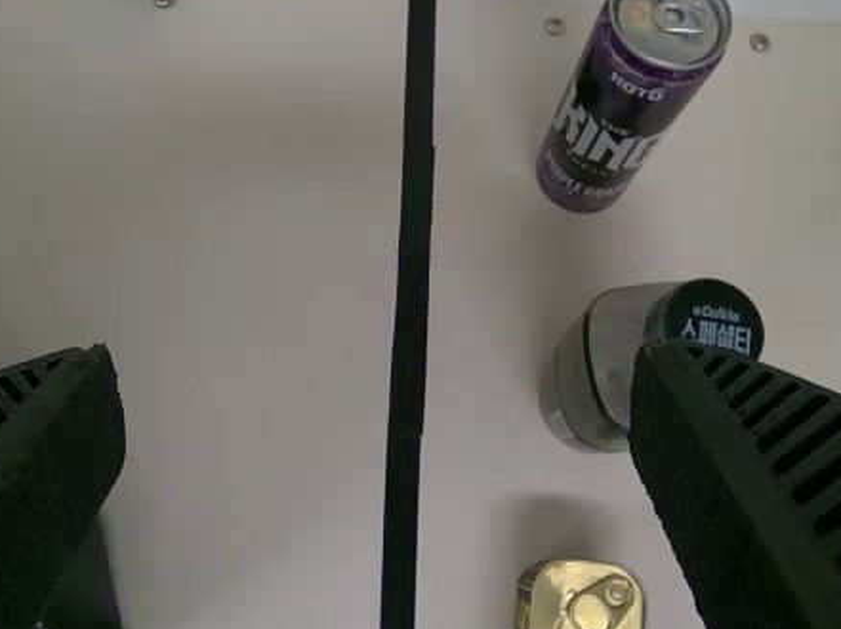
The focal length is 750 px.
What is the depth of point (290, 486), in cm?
40.5
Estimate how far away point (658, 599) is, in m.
0.402
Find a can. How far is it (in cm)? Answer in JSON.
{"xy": [660, 35], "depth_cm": 32.1}
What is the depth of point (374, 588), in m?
0.394
